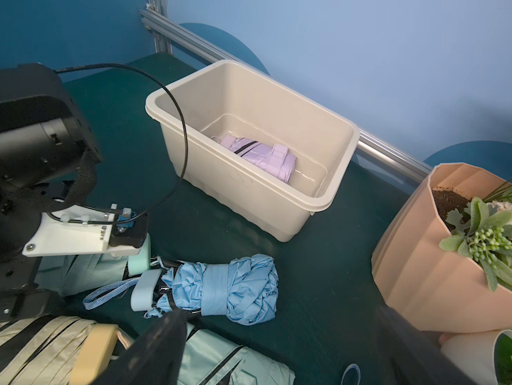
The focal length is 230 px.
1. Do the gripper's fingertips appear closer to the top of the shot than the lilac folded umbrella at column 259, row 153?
No.
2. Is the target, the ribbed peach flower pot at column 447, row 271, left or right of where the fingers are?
Right.
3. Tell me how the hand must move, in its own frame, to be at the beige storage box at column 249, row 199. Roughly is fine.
Left 2in, then down 3in, then forward 10in.
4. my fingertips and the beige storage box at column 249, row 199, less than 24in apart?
Yes.
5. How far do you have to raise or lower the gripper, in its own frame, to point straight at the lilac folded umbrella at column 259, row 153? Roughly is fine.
Down 2in.
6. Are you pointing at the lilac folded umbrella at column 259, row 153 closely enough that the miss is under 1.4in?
No.
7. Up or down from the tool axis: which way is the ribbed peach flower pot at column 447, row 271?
Down.
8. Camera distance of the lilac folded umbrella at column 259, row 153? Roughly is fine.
About 18in.
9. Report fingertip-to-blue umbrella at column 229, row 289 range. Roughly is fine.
About 8in.
